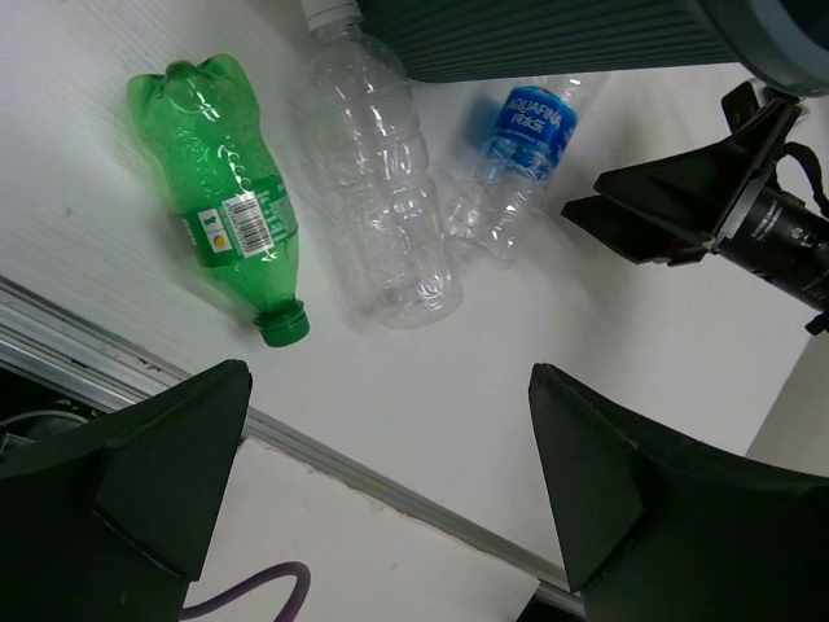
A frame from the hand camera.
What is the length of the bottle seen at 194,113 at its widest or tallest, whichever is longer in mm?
160
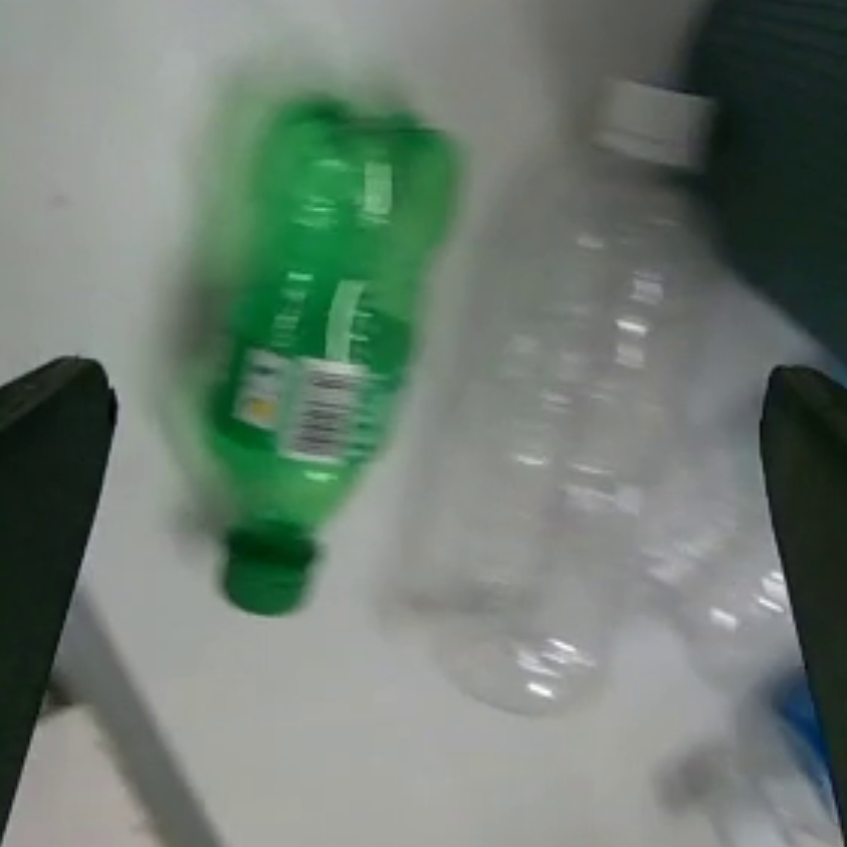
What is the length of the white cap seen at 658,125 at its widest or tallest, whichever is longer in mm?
34
